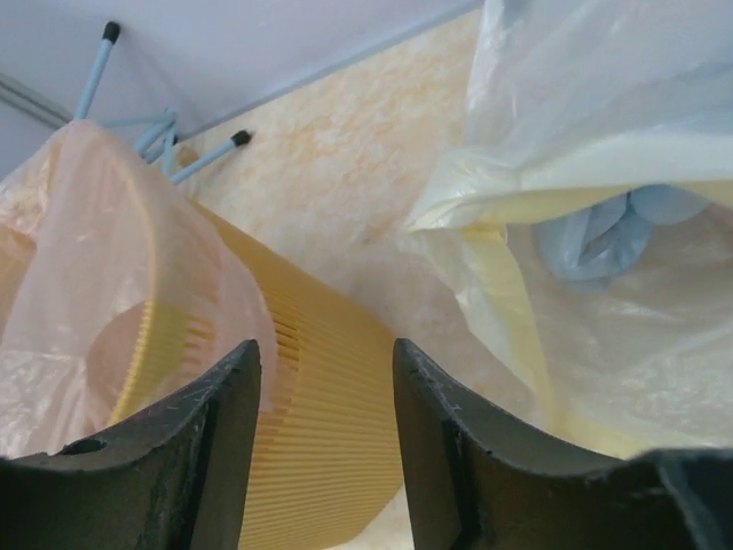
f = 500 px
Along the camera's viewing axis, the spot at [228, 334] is 0.21 m out.
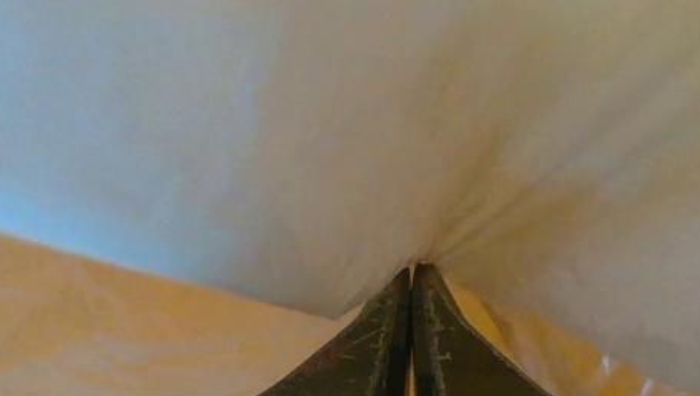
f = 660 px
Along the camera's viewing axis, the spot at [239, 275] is 0.18 m out.
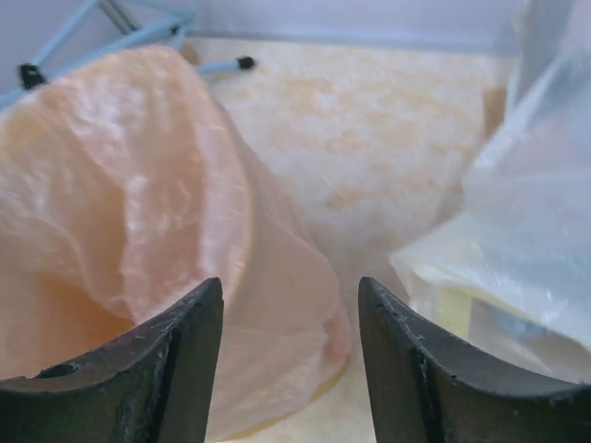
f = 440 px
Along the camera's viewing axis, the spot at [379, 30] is 0.65 m out.
